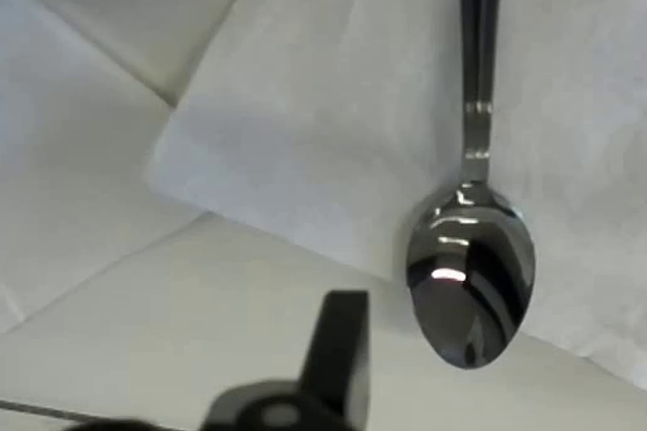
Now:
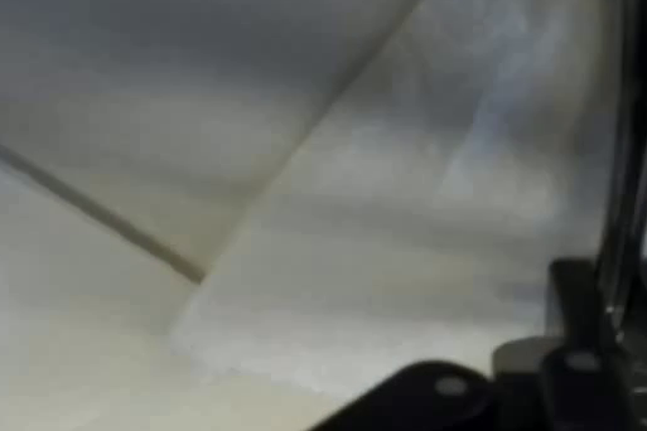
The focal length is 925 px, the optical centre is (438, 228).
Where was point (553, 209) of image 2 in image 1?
[432, 49]
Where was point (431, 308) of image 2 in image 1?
[355, 146]
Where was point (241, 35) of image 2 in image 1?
out of view
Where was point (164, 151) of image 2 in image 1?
out of view
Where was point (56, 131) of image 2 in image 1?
out of view
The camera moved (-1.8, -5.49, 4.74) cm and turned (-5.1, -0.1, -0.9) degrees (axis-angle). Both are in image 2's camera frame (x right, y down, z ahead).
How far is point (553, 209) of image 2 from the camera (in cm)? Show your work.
Match in image 1: (432, 49)
Lens distortion: small
Without the rotation = (432, 49) rotated by (5.1, 0.1, 0.9) degrees = (437, -38)
Shift in y = -38 - 209 = -247 px
Pixels from centre = -38 - 228 = -266 px
Depth = (focal length · move down - pixels from centre · move ahead) / shift = (925 · (-5.49) - (-266) · 4.74) / (-247) = (-5078.25 - (-1260.84)) / (-247) = -3817.41 / (-247) = 15.5 cm
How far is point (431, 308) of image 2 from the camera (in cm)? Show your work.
Match in image 1: (355, 146)
Lens distortion: small
Without the rotation = (355, 146) rotated by (5.1, 0.1, 0.9) degrees = (358, 61)
Shift in y = 61 - 308 = -247 px
Pixels from centre = 61 - 228 = -167 px
Depth = (focal length · move down - pixels from centre · move ahead) / shift = (925 · (-5.49) - (-167) · 4.74) / (-247) = (-5078.25 - (-791.58)) / (-247) = -4286.67 / (-247) = 17.4 cm
